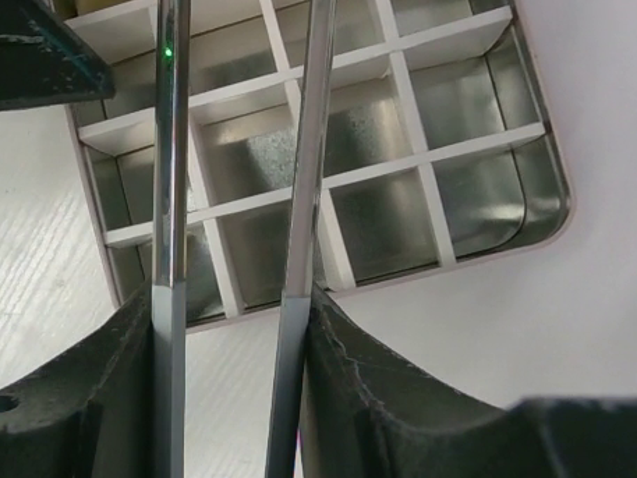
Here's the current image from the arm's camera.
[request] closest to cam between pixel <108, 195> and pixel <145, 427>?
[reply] Pixel <145, 427>
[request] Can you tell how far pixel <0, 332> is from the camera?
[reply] 29.0 centimetres
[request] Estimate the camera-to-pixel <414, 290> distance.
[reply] 29.4 centimetres
